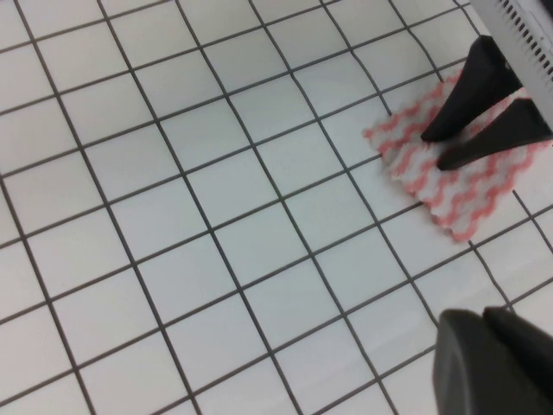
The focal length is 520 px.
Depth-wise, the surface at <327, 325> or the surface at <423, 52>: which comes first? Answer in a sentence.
Between the surface at <327, 325> and the surface at <423, 52>, the one more in the foreground is the surface at <327, 325>.
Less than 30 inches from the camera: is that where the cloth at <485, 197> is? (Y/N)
Y
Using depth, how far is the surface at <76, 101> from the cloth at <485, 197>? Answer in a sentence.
The distance from the surface at <76, 101> to the cloth at <485, 197> is 10.7 inches.
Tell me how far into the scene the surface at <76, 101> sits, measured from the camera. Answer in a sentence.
The surface at <76, 101> appears at a camera distance of 13.3 inches.
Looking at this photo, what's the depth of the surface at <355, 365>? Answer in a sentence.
From where the picture was taken, the surface at <355, 365> is about 11.8 inches away.
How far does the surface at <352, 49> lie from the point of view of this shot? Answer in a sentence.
From where the picture was taken, the surface at <352, 49> is about 14.9 inches away.
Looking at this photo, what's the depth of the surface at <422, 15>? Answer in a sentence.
The scene depth at the surface at <422, 15> is 15.5 inches.
